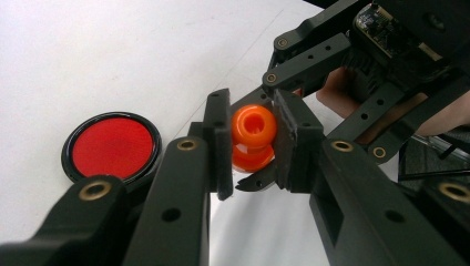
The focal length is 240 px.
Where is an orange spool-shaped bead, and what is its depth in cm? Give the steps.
Location: (253, 120)
Edges: (254, 104), (254, 171)
Size in the image = 171 - 104 = 67 px
Real size ≈ 3.0 cm
Distance from the camera = focal length * real size / size in the image = 240 * 3.0 / 67 = 10.7 cm
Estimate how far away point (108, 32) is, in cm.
27.0
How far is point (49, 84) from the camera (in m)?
0.212
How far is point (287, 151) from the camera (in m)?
0.090
